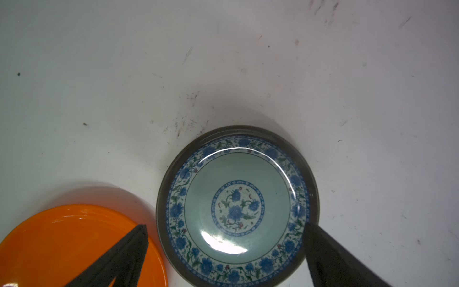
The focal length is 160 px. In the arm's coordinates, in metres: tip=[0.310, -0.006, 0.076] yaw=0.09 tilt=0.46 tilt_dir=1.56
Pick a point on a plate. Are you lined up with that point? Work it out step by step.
Plate: at (238, 199)
Going straight down, the gripper lands at: (221, 196)
Gap right in the picture ≈ 0.017 m
Gap up in the picture ≈ -0.004 m
Picture right, in the arm's axes = (cos(yaw), sin(yaw)) = (cos(0.09), sin(0.09)) = (0.996, 0.090)
Picture up, in the arm's axes = (-sin(yaw), cos(yaw)) = (-0.090, 0.996)
Move = gap right × picture right + gap up × picture up = 0.017 × (0.996, 0.090) + (-0.004) × (-0.090, 0.996) = (0.017, -0.002) m
Target = tip + move = (0.310, -0.006) + (0.017, -0.002) = (0.327, -0.008) m
Length of the move = √(0.017² + (-0.002)²) = 0.017 m
Lined up (within 0.02 m)? 0.017 < 0.02, so yes
